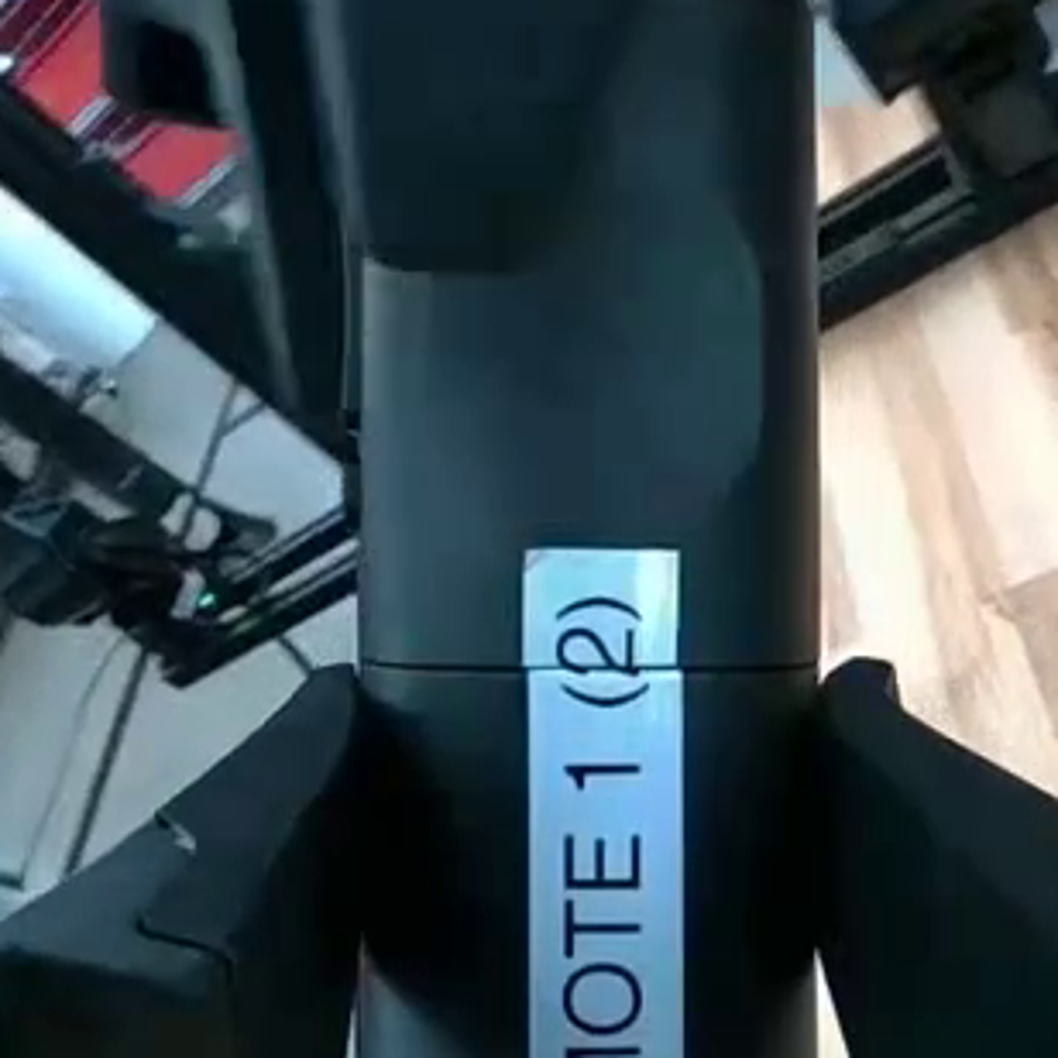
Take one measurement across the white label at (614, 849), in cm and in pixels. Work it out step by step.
Physical span: about 1.2 cm
Edges: (532, 850), (683, 849)
Span in the image = sqrt((683 - 532)^2 + (850 - 849)^2) = 151 px
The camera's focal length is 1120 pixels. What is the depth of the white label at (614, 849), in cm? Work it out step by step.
Depth = focal length * physical span / span in the image = 1120 * 1.2 / 151 = 8.9 cm
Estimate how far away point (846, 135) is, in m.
0.641
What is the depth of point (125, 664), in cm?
301.8
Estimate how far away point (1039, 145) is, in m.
0.492
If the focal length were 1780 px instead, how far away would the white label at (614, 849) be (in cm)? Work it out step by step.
Depth = focal length * physical span / span in the image = 1780 * 1.2 / 151 = 14.1 cm
